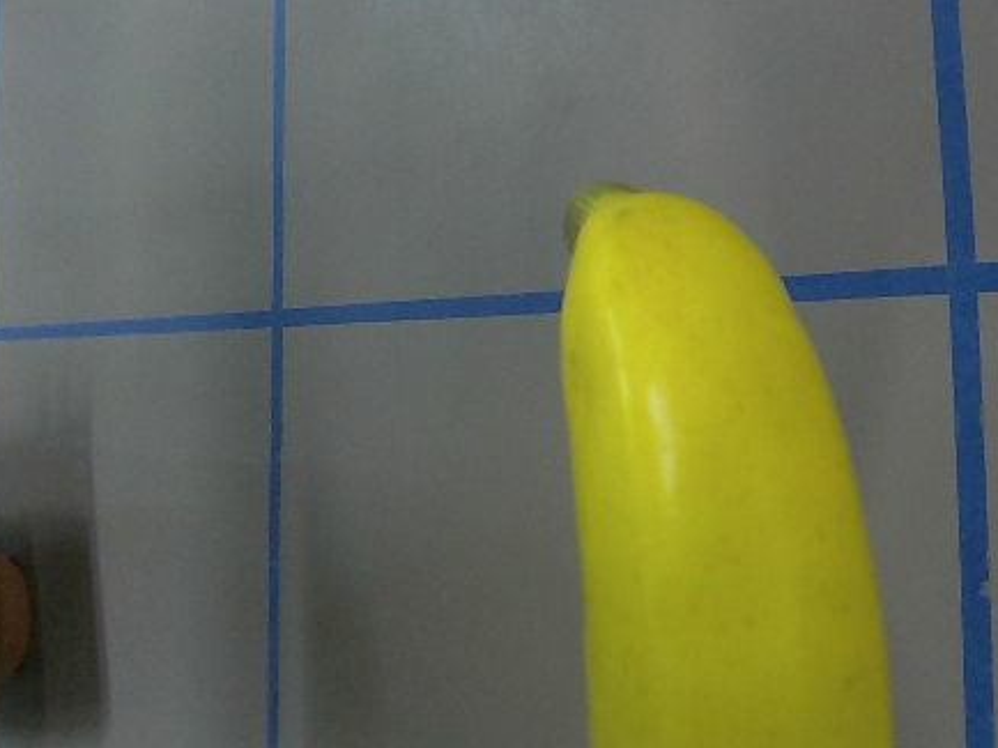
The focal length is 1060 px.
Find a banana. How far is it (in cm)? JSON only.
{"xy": [737, 650], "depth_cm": 12.7}
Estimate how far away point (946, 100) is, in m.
0.371
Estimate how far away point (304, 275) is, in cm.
59.1
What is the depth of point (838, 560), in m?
0.134
